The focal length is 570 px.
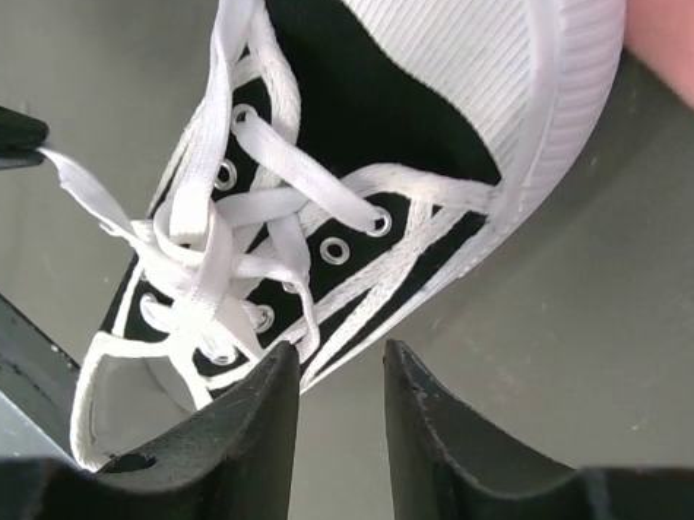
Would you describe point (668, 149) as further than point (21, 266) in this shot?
No

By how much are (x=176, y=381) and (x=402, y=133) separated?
16.7cm

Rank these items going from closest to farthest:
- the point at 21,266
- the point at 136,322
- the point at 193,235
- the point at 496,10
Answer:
the point at 496,10 < the point at 193,235 < the point at 136,322 < the point at 21,266

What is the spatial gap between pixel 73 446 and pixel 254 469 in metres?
0.172

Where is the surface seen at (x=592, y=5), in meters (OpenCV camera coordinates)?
(0.052, -0.054, 0.122)

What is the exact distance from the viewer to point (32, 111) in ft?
0.911

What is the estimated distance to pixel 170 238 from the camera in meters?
0.148

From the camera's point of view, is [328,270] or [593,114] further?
[328,270]

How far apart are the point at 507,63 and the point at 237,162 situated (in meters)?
0.073

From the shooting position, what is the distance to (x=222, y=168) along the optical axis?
157mm

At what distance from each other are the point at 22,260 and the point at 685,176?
356mm

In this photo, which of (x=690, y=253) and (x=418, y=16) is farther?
(x=690, y=253)

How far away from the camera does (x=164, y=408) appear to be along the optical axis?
0.255 meters

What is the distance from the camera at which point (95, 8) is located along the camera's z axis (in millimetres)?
227

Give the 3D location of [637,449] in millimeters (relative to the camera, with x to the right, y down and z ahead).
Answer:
(104, 67, 199)

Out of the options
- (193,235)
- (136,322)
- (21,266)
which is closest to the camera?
(193,235)

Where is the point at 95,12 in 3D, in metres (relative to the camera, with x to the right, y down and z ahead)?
(-0.099, -0.098, 0.228)

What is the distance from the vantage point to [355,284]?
164mm

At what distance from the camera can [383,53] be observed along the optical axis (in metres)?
0.139

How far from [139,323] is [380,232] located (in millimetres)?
77

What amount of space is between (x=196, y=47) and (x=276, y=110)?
0.086 meters

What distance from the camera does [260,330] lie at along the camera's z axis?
16.6cm

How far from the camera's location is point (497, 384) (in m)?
0.217
